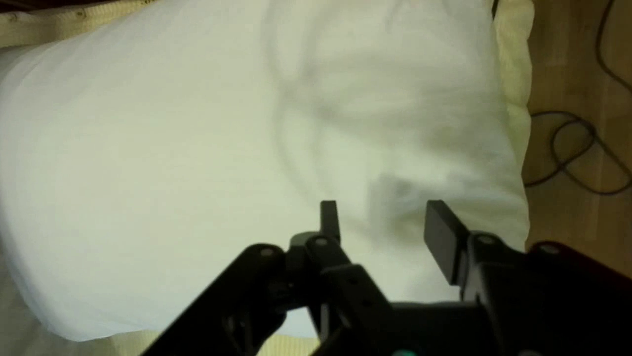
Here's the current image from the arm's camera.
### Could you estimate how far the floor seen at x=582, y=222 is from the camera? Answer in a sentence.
In this image, the depth of the floor seen at x=582, y=222 is roughly 46.5 inches.

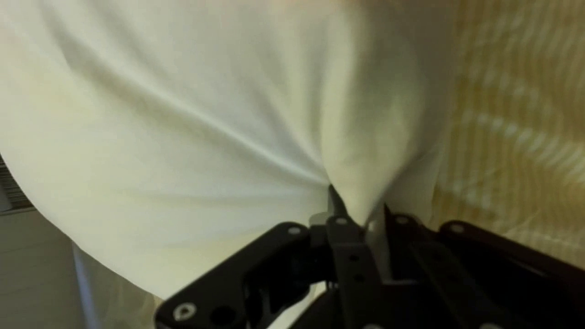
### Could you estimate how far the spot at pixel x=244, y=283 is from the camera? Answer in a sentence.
In this image, the depth of the spot at pixel x=244, y=283 is roughly 3.7 inches.

